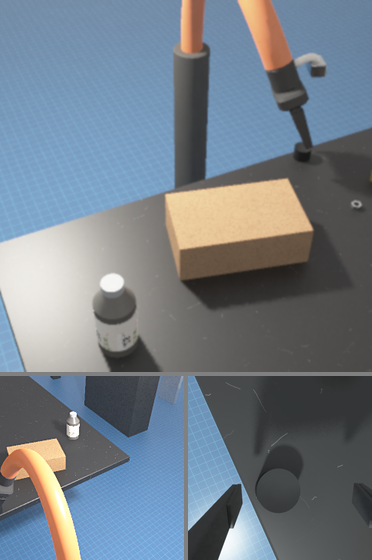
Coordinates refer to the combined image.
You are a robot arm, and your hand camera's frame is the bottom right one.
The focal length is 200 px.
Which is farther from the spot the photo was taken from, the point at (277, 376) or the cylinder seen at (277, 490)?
The point at (277, 376).
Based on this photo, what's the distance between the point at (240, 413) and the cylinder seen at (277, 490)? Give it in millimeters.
77 millimeters.
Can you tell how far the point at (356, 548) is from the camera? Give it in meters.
0.18 meters.
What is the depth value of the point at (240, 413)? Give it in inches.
7 inches.
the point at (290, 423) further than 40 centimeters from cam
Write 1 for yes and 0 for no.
0
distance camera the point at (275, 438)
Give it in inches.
7 inches.
